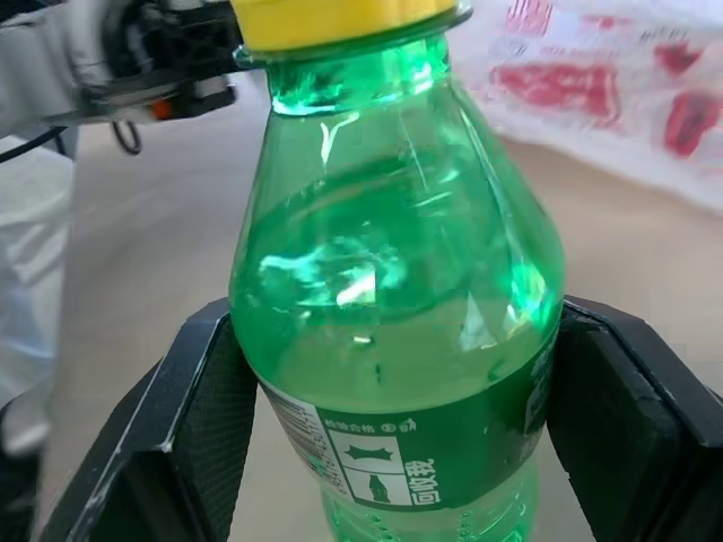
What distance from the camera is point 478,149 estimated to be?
0.070m

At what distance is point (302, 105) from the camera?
0.065 metres

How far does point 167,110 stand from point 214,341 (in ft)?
0.595

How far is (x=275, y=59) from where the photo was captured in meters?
0.061

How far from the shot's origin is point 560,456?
0.082m

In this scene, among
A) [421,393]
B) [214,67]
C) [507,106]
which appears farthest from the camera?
[507,106]

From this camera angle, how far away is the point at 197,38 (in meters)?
0.195

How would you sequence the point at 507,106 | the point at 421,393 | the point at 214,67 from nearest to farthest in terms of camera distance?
the point at 421,393
the point at 214,67
the point at 507,106

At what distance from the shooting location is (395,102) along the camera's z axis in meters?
0.063

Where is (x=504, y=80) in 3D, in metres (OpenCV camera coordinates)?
(0.096, -0.122, 0.285)

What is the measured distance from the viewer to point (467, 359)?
0.206 ft

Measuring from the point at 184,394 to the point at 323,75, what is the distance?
48 mm

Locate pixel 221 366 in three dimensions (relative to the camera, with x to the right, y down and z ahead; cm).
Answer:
(-2.1, 1.6, 7.2)

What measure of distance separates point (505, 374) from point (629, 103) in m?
0.244

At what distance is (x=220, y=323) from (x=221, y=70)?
16.5 cm

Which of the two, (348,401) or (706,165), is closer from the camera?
(348,401)

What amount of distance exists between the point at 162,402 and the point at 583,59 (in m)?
0.283

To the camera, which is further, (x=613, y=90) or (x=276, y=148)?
(x=613, y=90)

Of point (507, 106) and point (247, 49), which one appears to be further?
point (507, 106)

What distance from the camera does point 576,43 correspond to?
0.250 m

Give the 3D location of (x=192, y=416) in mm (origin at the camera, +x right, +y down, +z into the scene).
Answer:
(-22, 20, 61)

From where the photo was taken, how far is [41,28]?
8.78 inches

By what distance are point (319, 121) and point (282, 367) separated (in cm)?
3.7
